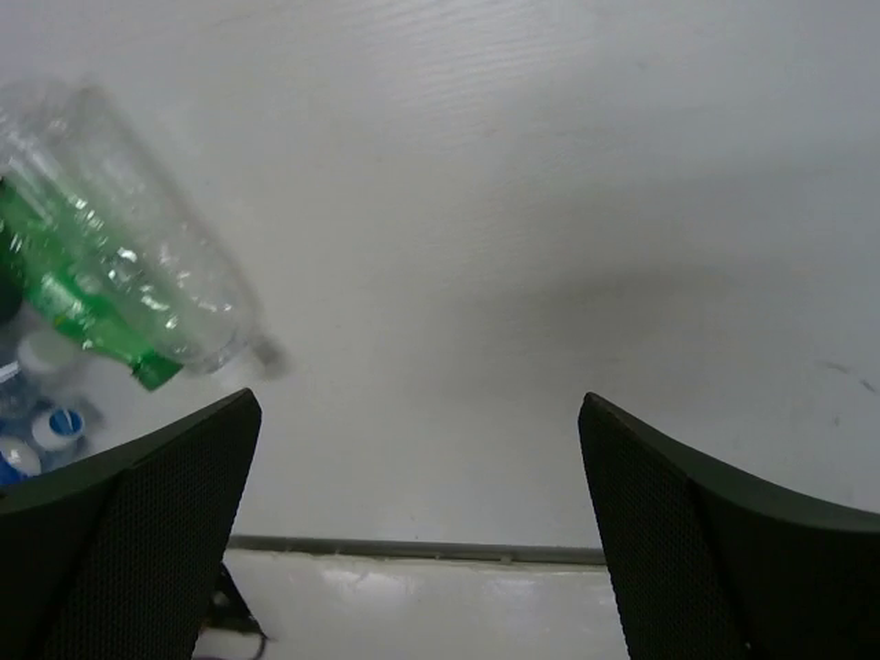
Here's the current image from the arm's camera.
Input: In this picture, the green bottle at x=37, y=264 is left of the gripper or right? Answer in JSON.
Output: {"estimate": "left"}
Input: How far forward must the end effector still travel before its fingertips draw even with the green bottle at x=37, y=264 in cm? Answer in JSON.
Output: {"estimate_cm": 16.8}
